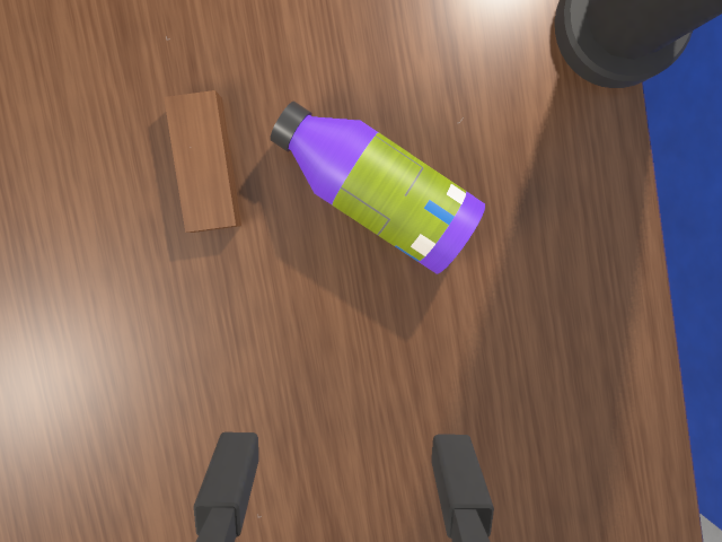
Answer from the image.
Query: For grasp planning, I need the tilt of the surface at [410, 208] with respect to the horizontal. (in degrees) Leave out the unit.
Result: 9
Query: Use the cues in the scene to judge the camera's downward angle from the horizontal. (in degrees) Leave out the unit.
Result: 86
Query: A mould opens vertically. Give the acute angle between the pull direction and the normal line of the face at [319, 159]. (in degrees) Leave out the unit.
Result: 36
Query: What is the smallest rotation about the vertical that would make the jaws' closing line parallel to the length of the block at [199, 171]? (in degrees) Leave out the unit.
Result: 81
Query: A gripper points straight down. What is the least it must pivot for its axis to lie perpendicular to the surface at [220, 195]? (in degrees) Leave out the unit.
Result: 0
